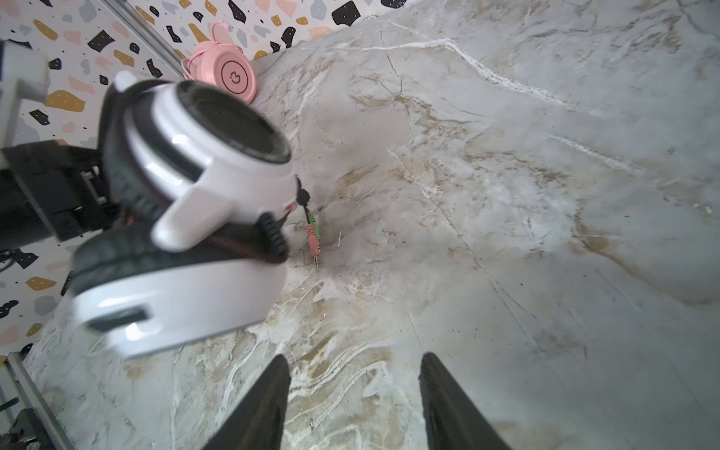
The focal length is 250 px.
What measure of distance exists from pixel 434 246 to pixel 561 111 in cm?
16.6

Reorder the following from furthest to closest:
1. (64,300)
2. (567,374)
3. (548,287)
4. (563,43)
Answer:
1. (64,300)
2. (563,43)
3. (548,287)
4. (567,374)

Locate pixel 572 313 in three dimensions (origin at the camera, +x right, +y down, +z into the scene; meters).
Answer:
(0.149, 0.058, 0.173)

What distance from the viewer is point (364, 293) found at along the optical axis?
9.56 inches

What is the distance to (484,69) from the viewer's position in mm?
293

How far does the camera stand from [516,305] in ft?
0.61

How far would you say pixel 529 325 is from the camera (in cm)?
18.0

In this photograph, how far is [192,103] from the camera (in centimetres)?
12.9

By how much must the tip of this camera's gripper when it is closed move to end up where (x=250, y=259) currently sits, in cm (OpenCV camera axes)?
(-5.0, -3.4, 3.0)

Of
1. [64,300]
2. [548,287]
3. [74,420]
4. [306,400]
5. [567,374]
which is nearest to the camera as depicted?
[567,374]

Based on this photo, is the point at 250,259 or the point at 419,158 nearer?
the point at 250,259

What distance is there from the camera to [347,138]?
34.5 cm

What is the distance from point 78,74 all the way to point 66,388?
60.8 centimetres

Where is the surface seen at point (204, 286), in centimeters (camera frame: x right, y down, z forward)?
(-6.6, 2.6, 11.1)

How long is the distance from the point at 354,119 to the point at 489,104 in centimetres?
16.9

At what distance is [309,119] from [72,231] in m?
0.30

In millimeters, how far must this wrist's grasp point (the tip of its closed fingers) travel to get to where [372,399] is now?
137

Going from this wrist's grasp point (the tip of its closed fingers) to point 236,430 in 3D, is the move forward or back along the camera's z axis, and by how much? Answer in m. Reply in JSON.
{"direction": "back", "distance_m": 0.033}

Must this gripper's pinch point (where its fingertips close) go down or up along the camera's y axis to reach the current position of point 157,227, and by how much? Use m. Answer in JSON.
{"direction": "up", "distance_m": 0.049}

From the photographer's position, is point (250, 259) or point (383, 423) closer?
point (250, 259)

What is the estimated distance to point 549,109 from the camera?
0.24 metres

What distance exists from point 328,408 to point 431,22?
0.47m

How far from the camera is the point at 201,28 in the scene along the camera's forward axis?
0.62 metres

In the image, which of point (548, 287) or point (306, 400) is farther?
point (306, 400)

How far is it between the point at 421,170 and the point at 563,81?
0.508 feet

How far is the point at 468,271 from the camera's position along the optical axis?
21.1 centimetres

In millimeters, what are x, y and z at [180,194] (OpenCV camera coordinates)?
(-79, -12, 114)
